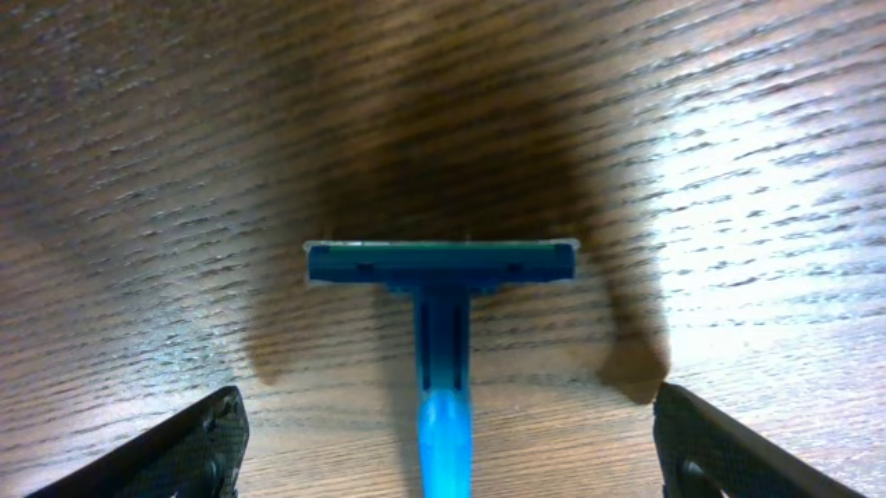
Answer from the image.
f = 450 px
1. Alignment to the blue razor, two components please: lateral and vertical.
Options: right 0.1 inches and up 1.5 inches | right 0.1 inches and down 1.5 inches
right 0.1 inches and up 1.5 inches
